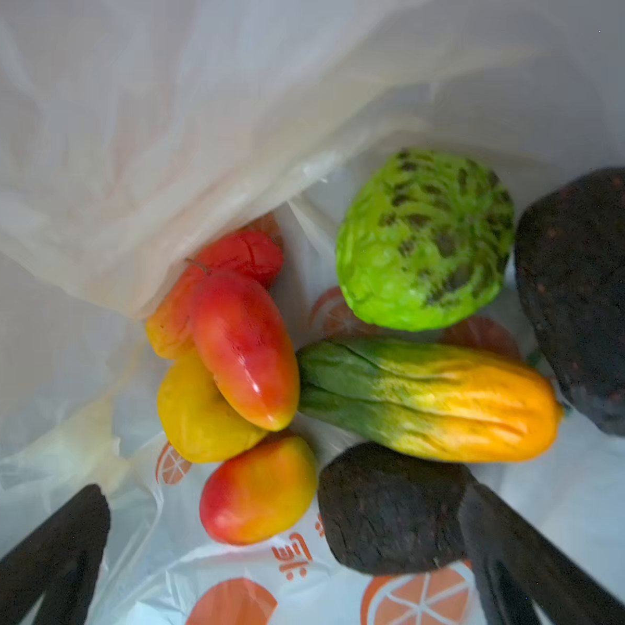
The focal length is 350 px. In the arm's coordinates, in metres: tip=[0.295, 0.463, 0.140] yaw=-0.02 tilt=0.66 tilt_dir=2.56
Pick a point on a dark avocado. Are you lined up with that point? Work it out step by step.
Dark avocado: at (391, 508)
Going straight down, the gripper lands at: (380, 400)
Offset right in the picture: about 0.009 m
Offset up in the picture: about -0.042 m
Picture right, in the arm's axes = (cos(yaw), sin(yaw)) = (cos(-0.02), sin(-0.02)) = (1.000, -0.020)
Picture up, in the arm's axes = (-sin(yaw), cos(yaw)) = (0.020, 1.000)
Move = offset right * picture right + offset up * picture up = 0.009 * (1.000, -0.020) + (-0.042) * (0.020, 1.000) = (0.008, -0.042) m
New position = tip + move = (0.295, 0.463) + (0.008, -0.042) = (0.303, 0.421) m
Distance to move = sqrt(0.008^2 + (-0.042)^2) = 0.043 m
Lined up (within 0.02 m)? 0.043 >= 0.02, so no
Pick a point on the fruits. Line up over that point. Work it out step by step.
Fruits: at (341, 379)
Going straight down, the gripper lands at: (380, 400)
Offset right in the picture: about -0.021 m
Offset up in the picture: about 0.006 m
Picture right, in the arm's axes = (cos(yaw), sin(yaw)) = (cos(-0.02), sin(-0.02)) = (1.000, -0.020)
Picture up, in the arm's axes = (-sin(yaw), cos(yaw)) = (0.020, 1.000)
Move = offset right * picture right + offset up * picture up = -0.021 * (1.000, -0.020) + 0.006 * (0.020, 1.000) = (-0.021, 0.006) m
New position = tip + move = (0.295, 0.463) + (-0.021, 0.006) = (0.274, 0.469) m
Distance to move = sqrt((-0.021)^2 + 0.006^2) = 0.022 m
Already lined up (within 0.02 m)? 0.022 >= 0.02, so no
